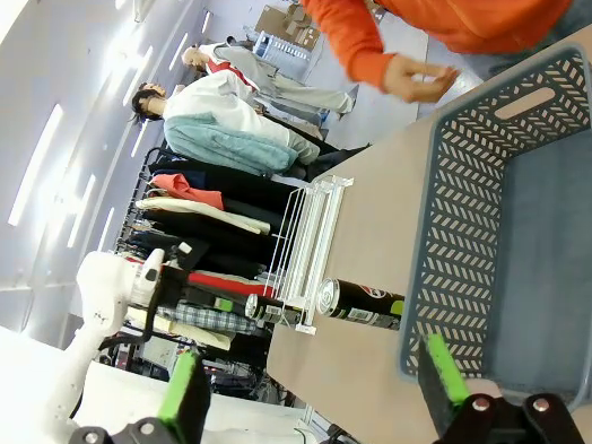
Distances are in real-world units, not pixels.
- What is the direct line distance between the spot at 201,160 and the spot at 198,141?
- Approx. 8.7 centimeters
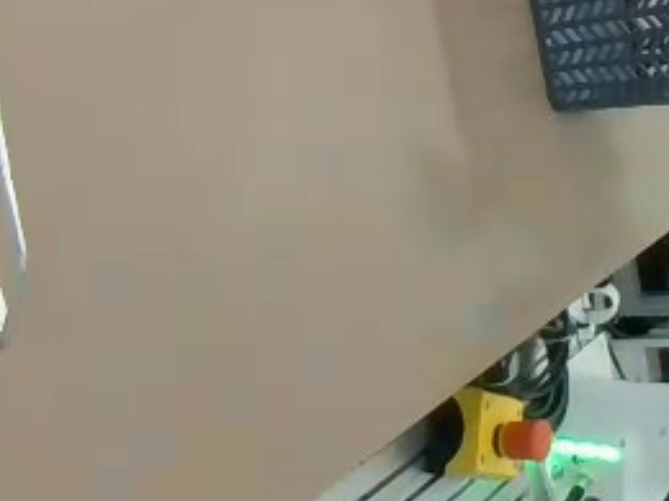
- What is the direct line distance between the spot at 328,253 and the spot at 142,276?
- Approx. 13.1 centimeters
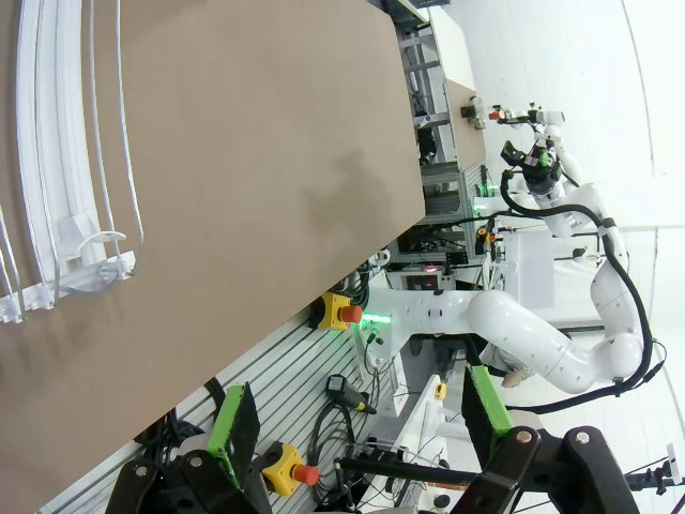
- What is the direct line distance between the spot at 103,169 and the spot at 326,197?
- Approx. 39.1 centimeters
